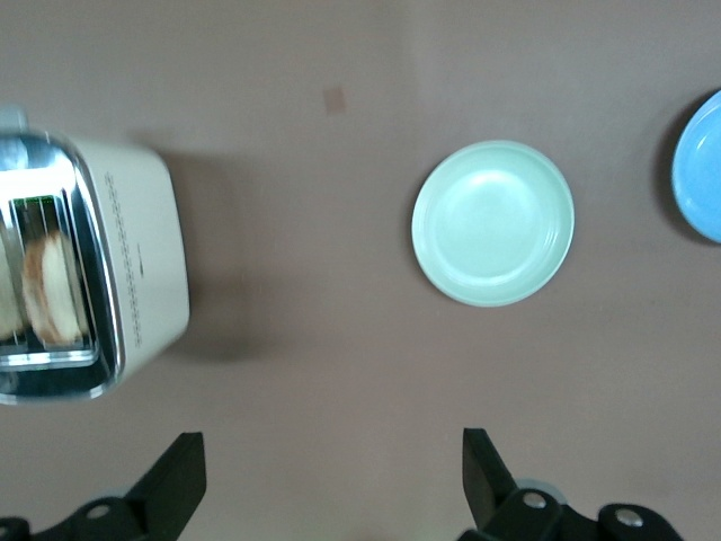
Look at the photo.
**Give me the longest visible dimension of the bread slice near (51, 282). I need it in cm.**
Approx. 9.7 cm

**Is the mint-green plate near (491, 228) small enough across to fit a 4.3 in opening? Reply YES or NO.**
NO

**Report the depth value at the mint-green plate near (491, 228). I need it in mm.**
Approx. 550 mm

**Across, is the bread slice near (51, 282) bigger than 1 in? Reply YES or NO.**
YES

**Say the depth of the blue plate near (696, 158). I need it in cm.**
Approx. 53.1 cm

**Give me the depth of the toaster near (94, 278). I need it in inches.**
Approx. 15.4 in

